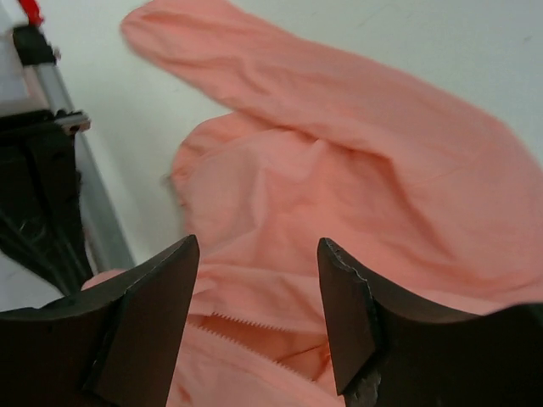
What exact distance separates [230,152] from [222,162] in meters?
0.01

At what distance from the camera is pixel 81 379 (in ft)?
0.21

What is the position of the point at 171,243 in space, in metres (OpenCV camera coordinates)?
(-0.112, 0.040, 0.372)

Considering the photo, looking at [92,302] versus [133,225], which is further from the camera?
[133,225]

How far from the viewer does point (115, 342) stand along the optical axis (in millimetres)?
73

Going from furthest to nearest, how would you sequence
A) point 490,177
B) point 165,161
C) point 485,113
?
point 165,161 > point 485,113 > point 490,177

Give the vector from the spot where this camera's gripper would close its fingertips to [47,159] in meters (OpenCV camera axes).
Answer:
(-0.122, -0.045, 0.040)

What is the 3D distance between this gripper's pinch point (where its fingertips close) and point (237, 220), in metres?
0.18

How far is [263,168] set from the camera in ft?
1.05

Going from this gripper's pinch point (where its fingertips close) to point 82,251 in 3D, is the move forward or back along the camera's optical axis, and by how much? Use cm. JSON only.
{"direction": "forward", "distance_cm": 7.4}

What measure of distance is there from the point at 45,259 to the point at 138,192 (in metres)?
0.19

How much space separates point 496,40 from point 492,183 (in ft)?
0.72

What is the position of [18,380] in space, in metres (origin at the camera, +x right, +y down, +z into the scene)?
(-0.039, 0.026, 0.050)

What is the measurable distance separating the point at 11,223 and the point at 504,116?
46.2cm

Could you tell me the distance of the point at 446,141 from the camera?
0.33 m

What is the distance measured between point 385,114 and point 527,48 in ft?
0.67

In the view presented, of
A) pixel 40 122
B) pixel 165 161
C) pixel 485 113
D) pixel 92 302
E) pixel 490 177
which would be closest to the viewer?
pixel 92 302

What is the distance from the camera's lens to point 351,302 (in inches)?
3.65

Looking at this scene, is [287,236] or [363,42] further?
[363,42]

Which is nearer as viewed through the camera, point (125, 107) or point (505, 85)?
point (505, 85)

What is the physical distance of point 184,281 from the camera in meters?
0.13

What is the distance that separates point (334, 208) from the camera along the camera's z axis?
0.34 m

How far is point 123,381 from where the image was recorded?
7.8 centimetres

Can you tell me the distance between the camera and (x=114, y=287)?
87 millimetres

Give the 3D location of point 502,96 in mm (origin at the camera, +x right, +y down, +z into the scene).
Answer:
(263, -128, 374)

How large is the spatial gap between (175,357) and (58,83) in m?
0.50

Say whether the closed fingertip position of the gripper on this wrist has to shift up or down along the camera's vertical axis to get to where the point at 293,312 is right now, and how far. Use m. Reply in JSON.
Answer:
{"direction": "down", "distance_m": 0.064}
